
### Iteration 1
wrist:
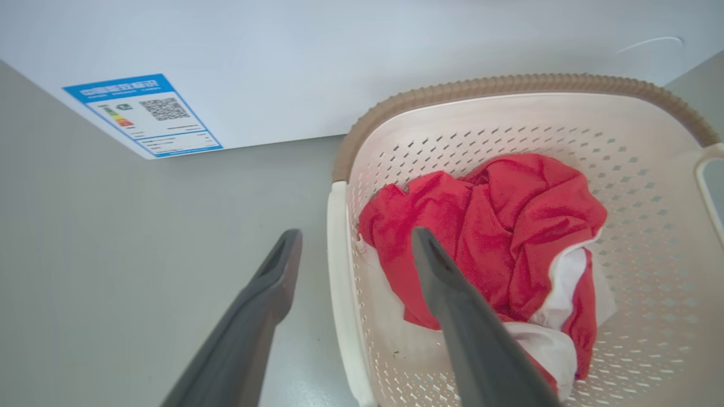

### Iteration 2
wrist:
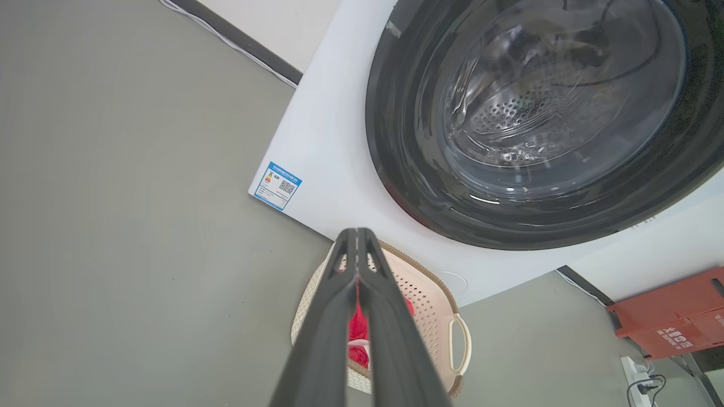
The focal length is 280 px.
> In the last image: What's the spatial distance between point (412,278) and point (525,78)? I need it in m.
About 0.425 m.
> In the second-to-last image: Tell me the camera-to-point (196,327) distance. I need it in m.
About 0.274 m.
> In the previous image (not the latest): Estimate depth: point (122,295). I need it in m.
About 0.279 m.
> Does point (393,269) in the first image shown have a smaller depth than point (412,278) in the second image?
Yes.
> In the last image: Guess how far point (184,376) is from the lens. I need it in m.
About 0.392 m.
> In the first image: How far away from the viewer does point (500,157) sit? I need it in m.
About 0.266 m.
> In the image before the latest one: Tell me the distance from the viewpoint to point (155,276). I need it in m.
About 0.285 m.
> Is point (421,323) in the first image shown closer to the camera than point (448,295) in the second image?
Yes.
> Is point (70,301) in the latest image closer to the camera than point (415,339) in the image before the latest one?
No.
